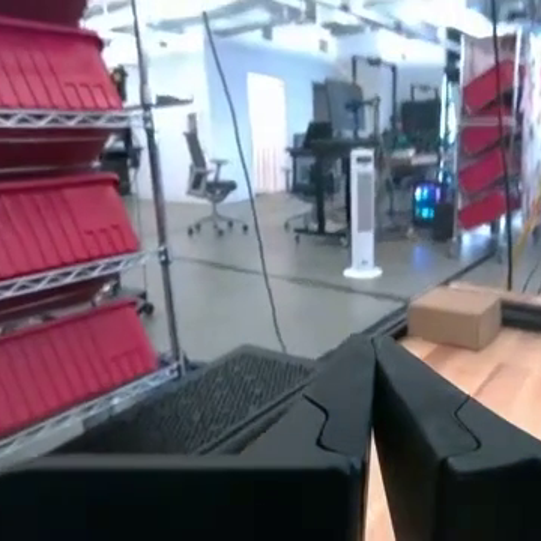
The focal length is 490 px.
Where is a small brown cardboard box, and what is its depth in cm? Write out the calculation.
Pixel: (454, 314)
Edges: (407, 314), (499, 321)
Apparent span = √((499 - 407)² + (321 - 314)²) = 92 px
Physical span ≈ 13.0 cm
Depth = focal length · physical span / apparent span = 490 · 13.0 / 92 = 69.2 cm
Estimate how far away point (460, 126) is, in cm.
433.4
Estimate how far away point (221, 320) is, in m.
3.021
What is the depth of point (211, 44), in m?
4.474
